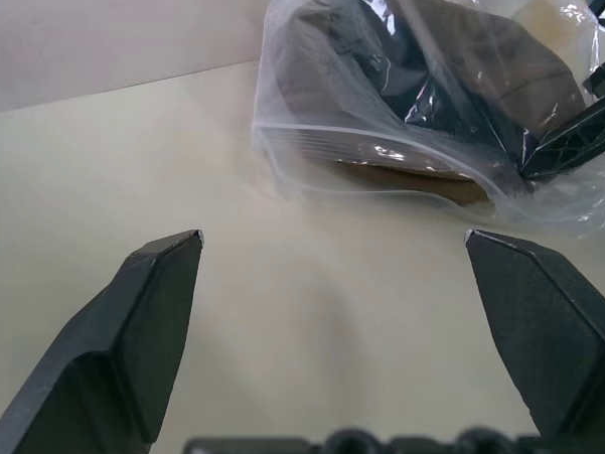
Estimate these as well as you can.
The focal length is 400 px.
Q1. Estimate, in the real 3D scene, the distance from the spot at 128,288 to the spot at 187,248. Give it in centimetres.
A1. 2.2 cm.

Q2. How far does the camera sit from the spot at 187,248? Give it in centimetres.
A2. 8.8 cm.

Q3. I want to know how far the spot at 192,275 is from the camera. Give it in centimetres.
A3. 9.3 cm.

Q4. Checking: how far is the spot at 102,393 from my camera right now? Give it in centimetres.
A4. 6.0 cm.

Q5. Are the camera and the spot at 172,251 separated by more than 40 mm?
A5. Yes.

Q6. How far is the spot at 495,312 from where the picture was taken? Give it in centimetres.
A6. 8.9 cm.

